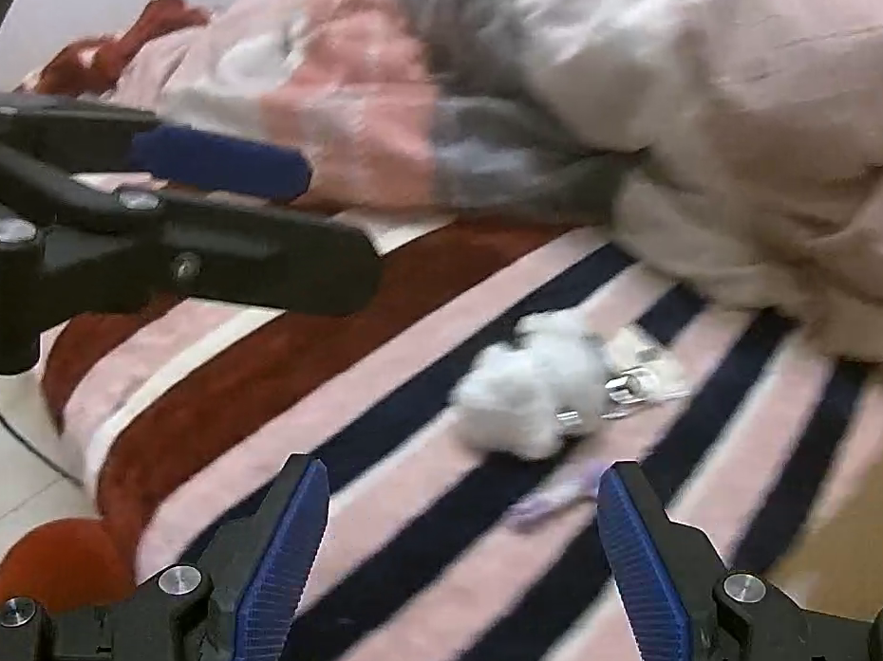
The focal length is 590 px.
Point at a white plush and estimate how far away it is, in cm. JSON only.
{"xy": [506, 404], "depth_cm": 29.6}
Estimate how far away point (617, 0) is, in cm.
35.9
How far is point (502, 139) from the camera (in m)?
0.46
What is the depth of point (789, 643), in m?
0.06
